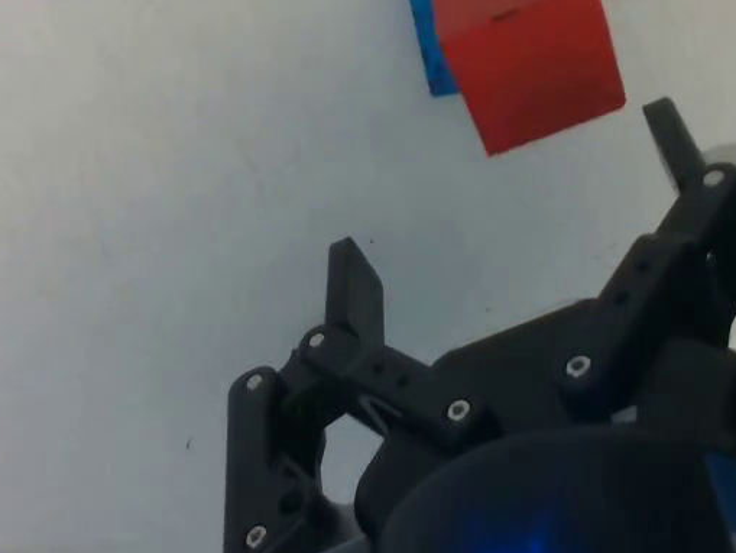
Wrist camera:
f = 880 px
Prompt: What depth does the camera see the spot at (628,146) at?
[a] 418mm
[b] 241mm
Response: [a] 418mm

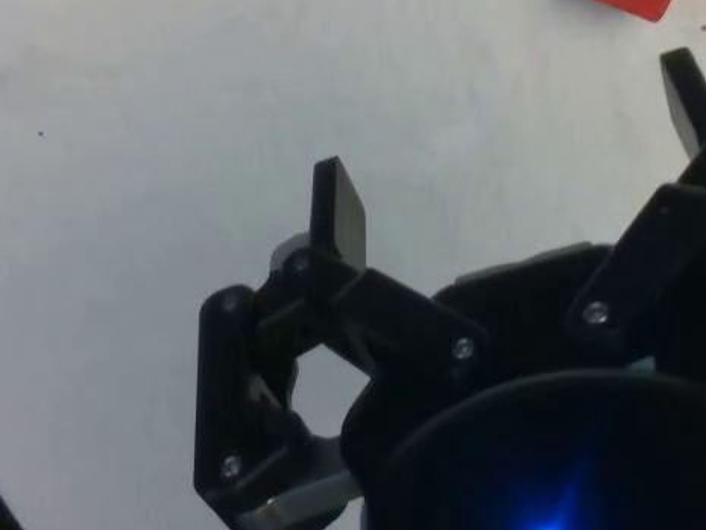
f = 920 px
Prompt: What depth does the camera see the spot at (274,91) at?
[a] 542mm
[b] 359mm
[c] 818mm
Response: [a] 542mm

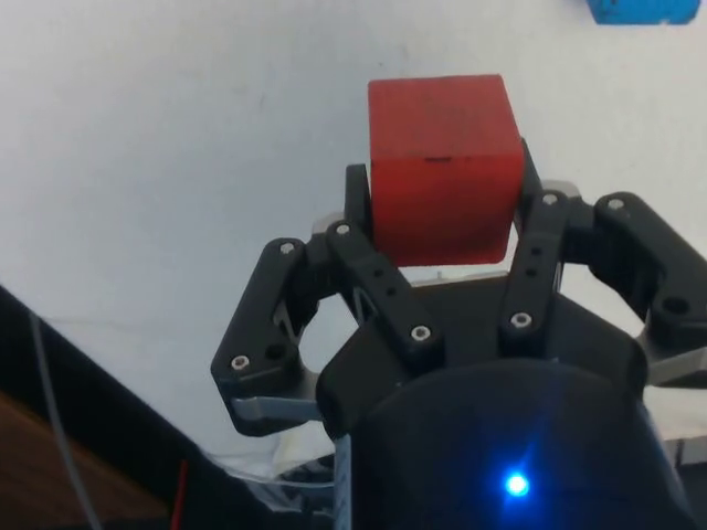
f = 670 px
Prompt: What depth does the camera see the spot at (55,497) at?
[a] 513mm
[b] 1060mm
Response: [b] 1060mm

